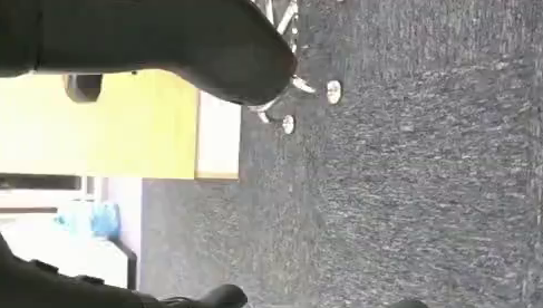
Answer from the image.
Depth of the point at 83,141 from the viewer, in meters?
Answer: From the viewpoint of this photo, the point at 83,141 is 1.297 meters away.
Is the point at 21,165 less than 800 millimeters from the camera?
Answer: no
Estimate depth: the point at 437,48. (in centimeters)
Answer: The point at 437,48 lies at roughly 76.2 centimeters from the camera.
